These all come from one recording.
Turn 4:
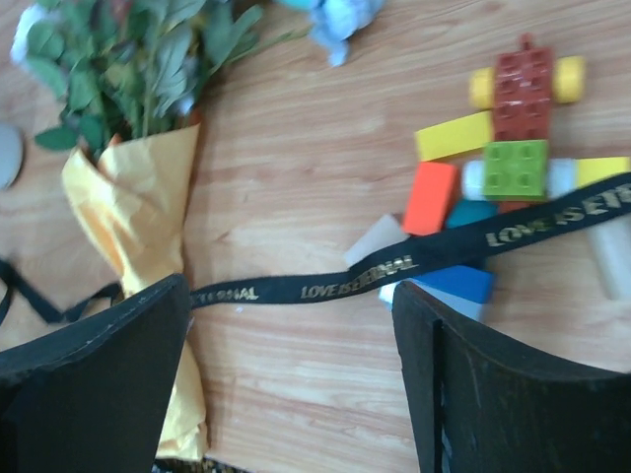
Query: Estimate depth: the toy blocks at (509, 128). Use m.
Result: 0.261
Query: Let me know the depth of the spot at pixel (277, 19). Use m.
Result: 0.402
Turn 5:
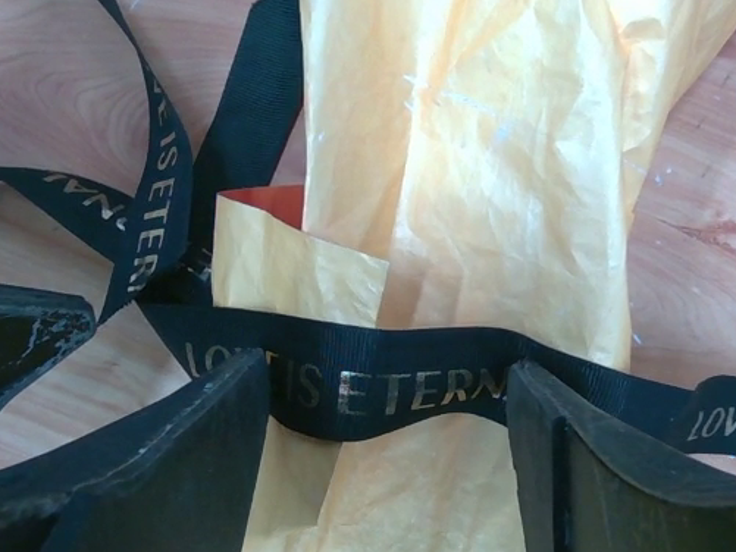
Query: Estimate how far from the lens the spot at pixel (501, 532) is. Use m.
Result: 0.149
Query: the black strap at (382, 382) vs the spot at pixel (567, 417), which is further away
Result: black strap at (382, 382)
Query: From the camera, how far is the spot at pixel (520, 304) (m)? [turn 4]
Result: 0.273
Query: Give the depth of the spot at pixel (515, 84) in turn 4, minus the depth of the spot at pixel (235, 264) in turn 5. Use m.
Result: 0.104
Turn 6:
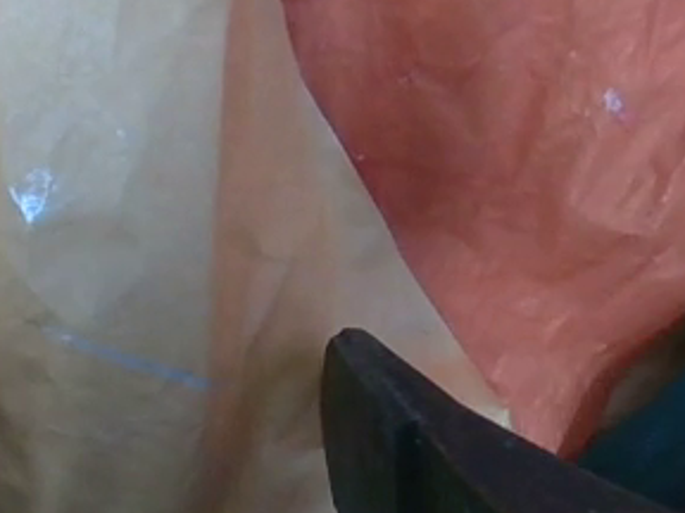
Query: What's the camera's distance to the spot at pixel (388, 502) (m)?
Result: 0.103
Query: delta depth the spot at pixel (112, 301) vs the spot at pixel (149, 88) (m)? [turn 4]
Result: 0.098
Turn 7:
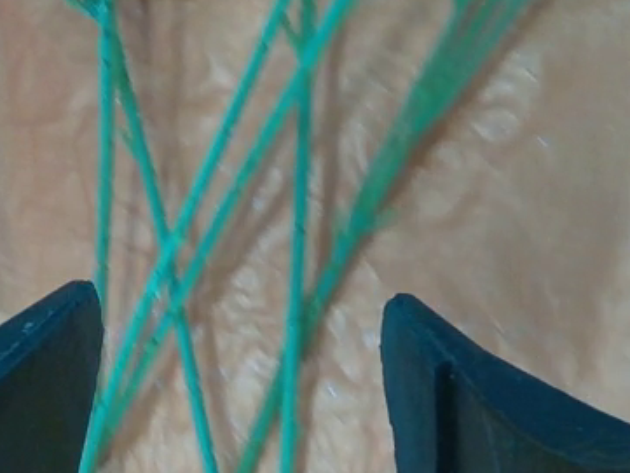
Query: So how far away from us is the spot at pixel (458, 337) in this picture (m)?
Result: 0.115
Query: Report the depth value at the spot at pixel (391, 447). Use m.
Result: 0.228
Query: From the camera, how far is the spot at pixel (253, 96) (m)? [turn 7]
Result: 0.244
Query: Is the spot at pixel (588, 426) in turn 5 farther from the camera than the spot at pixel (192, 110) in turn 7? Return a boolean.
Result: false
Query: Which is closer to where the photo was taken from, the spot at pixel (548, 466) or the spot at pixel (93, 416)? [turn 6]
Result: spot at pixel (548, 466)
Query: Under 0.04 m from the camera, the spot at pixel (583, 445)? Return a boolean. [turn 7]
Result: false
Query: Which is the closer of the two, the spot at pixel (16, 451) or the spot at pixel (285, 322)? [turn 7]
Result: spot at pixel (16, 451)
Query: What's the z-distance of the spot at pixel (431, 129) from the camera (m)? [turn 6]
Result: 0.150
